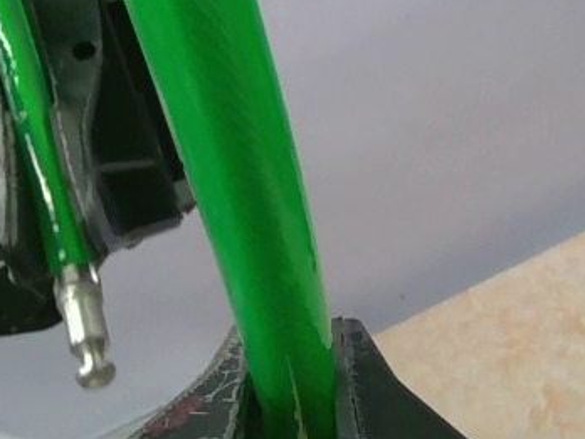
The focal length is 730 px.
| the point at (268, 169) depth estimate | 0.083m |
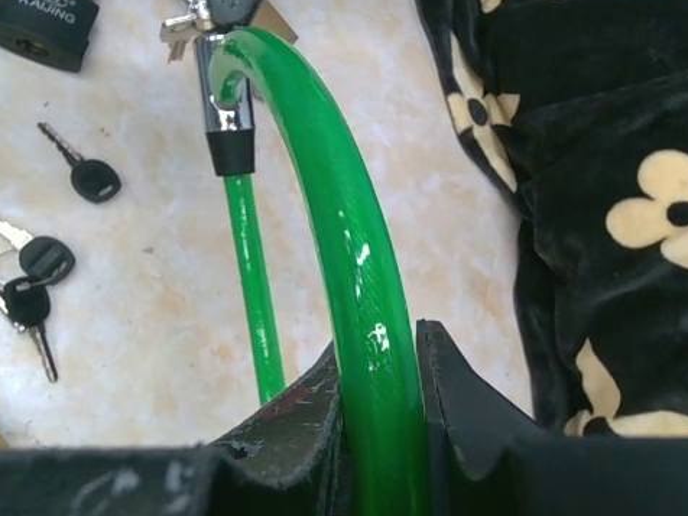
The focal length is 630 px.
| the point at (438, 333) depth estimate | 0.130m |
